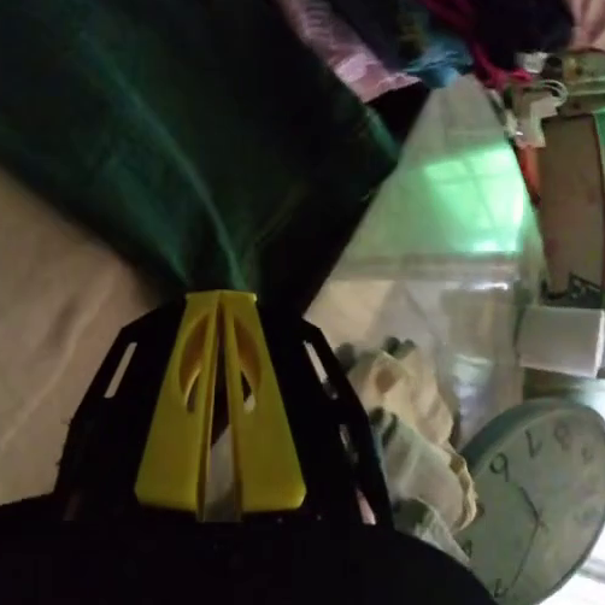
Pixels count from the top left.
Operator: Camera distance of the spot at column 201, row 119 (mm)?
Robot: 240 mm
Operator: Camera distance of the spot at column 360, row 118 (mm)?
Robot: 298 mm
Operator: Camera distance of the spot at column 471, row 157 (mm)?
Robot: 473 mm
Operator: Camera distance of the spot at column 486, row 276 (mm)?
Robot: 515 mm
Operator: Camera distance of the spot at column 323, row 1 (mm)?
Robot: 287 mm
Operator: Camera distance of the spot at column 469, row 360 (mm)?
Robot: 494 mm
